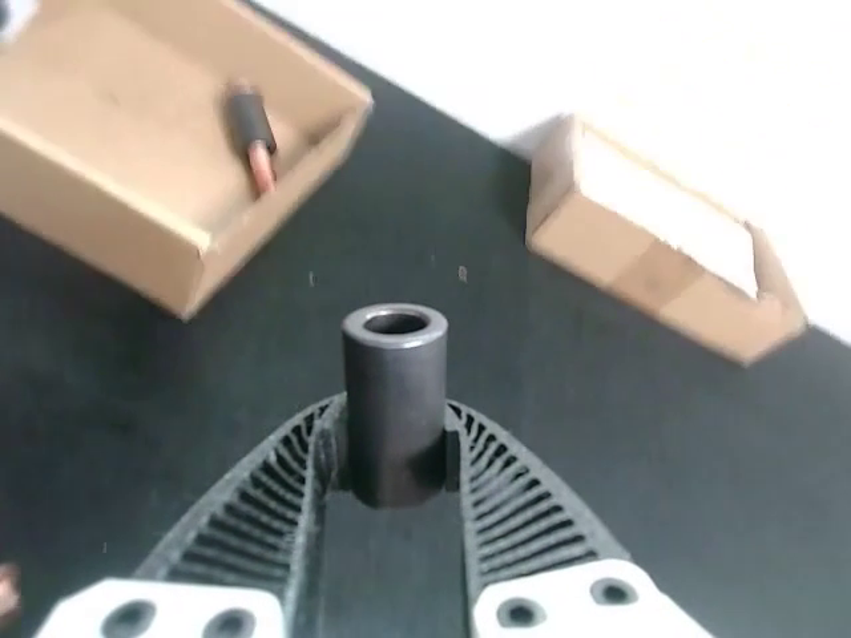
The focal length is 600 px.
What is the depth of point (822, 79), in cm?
39.8
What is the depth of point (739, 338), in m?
0.399
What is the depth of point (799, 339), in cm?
50.2
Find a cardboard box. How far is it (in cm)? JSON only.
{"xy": [609, 218], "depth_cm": 35.0}
